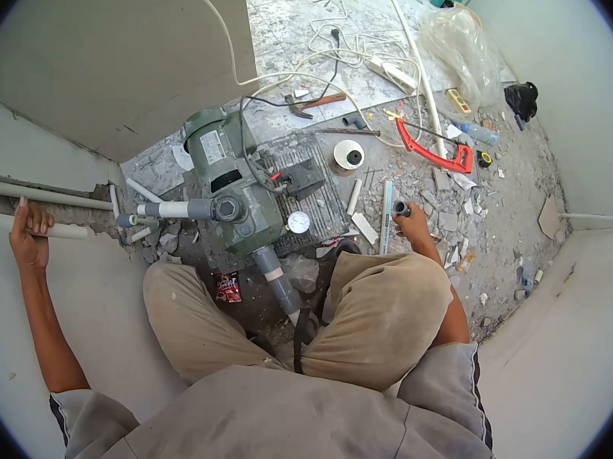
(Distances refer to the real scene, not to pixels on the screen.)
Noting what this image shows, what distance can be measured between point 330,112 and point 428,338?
73.8cm

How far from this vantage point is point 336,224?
665mm

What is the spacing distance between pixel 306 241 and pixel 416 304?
422mm

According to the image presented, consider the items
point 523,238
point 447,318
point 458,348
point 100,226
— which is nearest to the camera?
point 458,348

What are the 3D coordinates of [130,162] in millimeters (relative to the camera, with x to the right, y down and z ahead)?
(-666, -246, 680)

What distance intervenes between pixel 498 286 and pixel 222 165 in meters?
1.201

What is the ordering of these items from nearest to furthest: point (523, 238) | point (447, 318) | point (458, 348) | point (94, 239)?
point (458, 348), point (447, 318), point (94, 239), point (523, 238)

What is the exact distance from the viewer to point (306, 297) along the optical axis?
747mm

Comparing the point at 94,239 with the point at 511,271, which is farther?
the point at 511,271

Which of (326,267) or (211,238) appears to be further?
(326,267)

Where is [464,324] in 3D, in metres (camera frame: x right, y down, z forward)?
(0.290, 0.177, 0.338)

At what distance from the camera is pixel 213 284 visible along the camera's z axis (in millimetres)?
715

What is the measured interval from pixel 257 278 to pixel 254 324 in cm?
16.0

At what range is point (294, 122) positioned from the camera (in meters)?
0.737

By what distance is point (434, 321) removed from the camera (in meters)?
0.269

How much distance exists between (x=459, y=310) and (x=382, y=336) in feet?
0.657

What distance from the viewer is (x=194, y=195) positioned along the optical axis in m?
0.632

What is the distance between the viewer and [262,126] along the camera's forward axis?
73.1 cm

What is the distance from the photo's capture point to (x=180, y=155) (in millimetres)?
689

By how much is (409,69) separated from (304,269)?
3.053ft

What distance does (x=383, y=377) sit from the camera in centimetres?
29.3

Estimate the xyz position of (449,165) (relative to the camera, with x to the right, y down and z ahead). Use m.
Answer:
(0.501, -0.220, 0.690)

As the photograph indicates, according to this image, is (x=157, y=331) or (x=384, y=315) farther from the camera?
(x=157, y=331)
